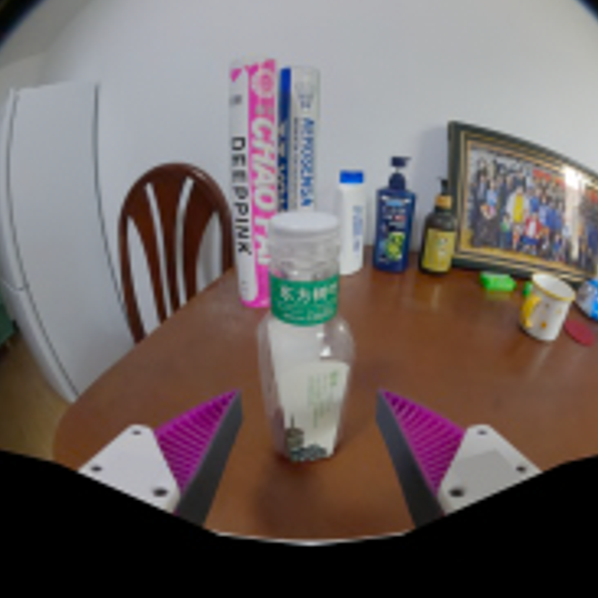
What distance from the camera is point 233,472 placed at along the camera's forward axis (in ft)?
0.711

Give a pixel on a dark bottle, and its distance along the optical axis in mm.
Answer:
[397, 217], 506 mm

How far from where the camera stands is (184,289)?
2.563 ft

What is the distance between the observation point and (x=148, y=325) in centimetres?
106.0

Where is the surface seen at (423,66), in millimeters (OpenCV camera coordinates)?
(297, -565, 466)

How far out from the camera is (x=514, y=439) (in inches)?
8.16

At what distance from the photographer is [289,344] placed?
6.19 inches

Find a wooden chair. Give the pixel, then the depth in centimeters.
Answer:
(168, 243), 72.3 centimeters

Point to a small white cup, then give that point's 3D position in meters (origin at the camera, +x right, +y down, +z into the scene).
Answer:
(547,308), at (0.386, 0.021, 0.316)

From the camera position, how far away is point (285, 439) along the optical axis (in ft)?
0.652

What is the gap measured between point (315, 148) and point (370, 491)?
461mm

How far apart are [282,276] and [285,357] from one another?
46 mm

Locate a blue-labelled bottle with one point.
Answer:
(351, 217)

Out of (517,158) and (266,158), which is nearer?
(266,158)

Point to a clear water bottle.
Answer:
(305, 341)

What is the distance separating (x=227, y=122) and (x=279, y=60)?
0.751ft

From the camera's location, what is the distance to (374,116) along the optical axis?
0.570 meters

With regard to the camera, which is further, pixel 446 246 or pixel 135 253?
pixel 135 253

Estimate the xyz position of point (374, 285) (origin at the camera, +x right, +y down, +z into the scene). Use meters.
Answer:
(0.140, -0.024, 0.521)

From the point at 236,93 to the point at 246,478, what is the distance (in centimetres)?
43.6

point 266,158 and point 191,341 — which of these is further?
point 191,341

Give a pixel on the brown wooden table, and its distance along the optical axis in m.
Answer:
(436, 364), 0.330 m

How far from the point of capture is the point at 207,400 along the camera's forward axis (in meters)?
0.289
